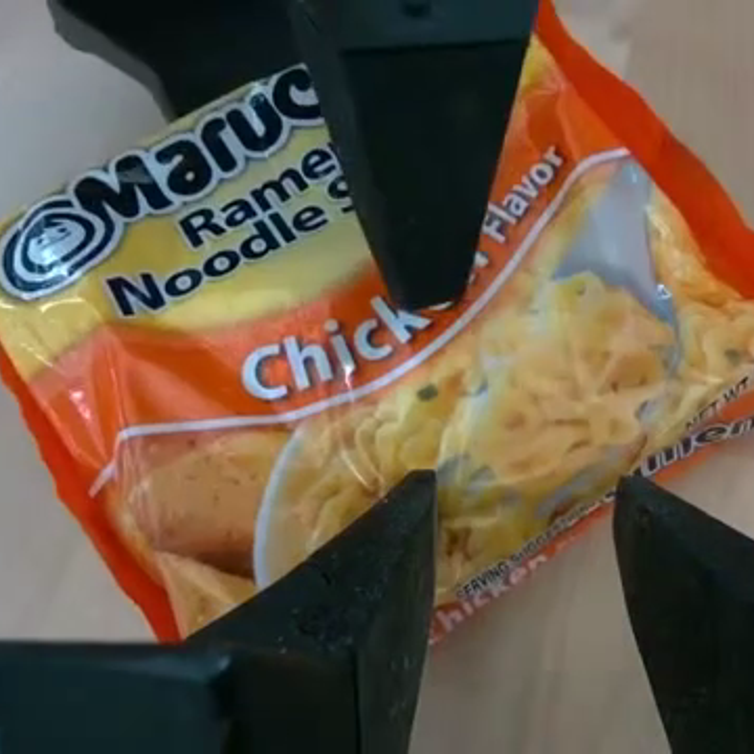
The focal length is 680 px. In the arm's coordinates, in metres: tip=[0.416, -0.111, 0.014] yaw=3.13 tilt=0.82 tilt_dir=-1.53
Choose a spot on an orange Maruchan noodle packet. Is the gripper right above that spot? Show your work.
Orange Maruchan noodle packet: at (237, 394)
Going straight down, the gripper lands at: (523, 503)
Offset right in the picture ≈ -0.046 m
Offset up in the picture ≈ 0.015 m
Picture right, in the arm's axes = (cos(yaw), sin(yaw)) = (cos(3.13), sin(3.13)) = (-1.000, 0.012)
Picture up, in the arm's axes = (-sin(yaw), cos(yaw)) = (-0.012, -1.000)
Move = offset right × picture right + offset up × picture up = -0.046 × (-1.000, 0.012) + 0.015 × (-0.012, -1.000) = (0.046, -0.016) m
Goal = tip + move = (0.416, -0.111) + (0.046, -0.016) = (0.462, -0.127) m
Distance to move = √(0.046² + (-0.016)²) = 0.049 m
Lined up (within 0.02 m)? 0.049 ≥ 0.02, so no
